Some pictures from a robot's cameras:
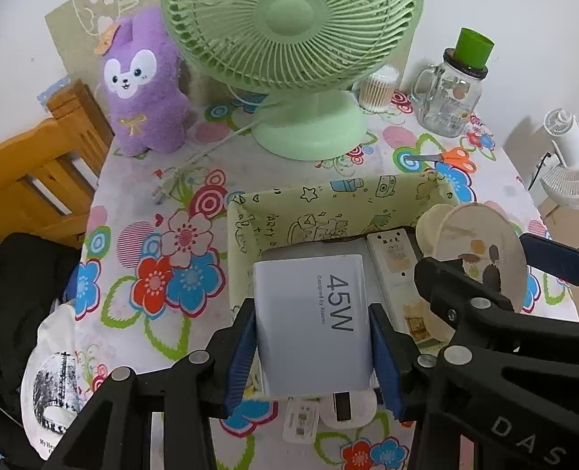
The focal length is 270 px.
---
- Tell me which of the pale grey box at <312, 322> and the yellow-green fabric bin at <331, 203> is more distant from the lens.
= yellow-green fabric bin
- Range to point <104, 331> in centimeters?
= 25.5
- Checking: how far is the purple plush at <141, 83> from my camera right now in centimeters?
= 28.0
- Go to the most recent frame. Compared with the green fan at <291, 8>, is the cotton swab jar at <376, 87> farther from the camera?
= Yes.
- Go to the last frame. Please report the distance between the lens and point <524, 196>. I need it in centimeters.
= 32.2
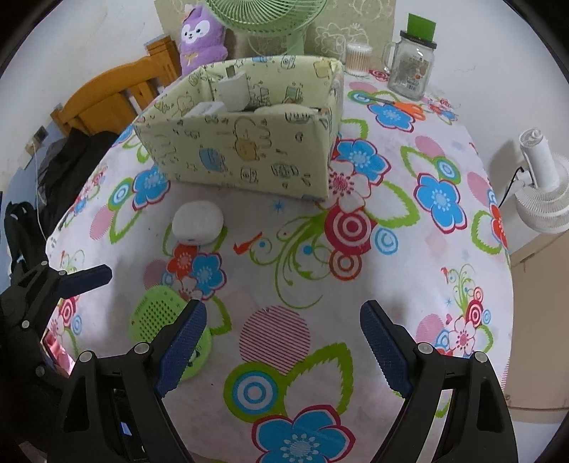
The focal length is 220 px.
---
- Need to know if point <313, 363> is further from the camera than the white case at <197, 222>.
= No.
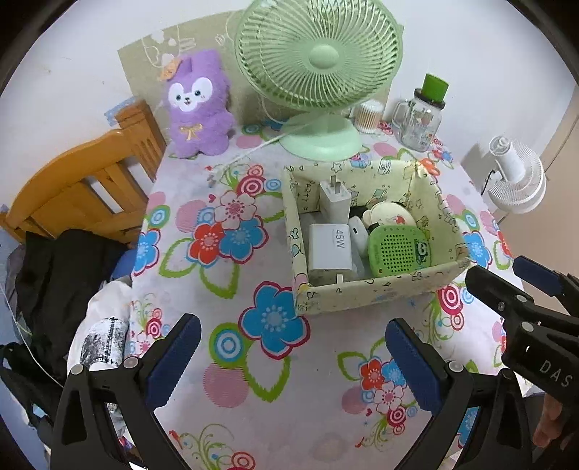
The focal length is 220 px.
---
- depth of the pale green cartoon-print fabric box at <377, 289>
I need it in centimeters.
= 18.6
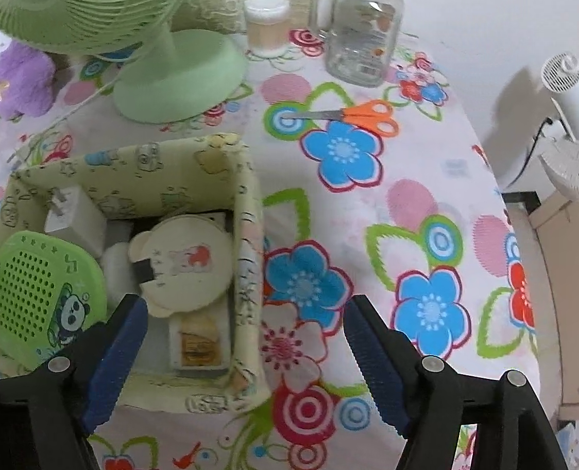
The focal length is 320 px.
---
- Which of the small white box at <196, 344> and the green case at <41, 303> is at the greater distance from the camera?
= small white box
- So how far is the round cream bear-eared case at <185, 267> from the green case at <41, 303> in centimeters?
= 10.7
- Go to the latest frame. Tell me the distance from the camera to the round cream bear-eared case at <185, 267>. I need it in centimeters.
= 21.4
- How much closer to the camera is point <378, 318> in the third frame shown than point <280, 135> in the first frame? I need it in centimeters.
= 9.9
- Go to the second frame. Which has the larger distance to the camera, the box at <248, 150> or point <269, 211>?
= point <269, 211>
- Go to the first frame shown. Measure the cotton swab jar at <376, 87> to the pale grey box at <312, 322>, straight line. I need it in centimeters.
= 39.4
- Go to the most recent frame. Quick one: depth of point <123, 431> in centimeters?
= 19.8
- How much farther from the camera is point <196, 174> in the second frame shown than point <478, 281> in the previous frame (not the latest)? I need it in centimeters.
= 11.9
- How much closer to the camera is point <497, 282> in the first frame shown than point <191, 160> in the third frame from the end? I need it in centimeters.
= 8.6
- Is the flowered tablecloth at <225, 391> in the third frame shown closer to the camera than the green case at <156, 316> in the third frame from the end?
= No.
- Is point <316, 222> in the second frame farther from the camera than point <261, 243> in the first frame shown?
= No.
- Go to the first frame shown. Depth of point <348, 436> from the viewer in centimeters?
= 20.3
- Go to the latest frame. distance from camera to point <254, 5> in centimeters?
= 29.8
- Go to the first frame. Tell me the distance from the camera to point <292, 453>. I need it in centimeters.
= 19.8
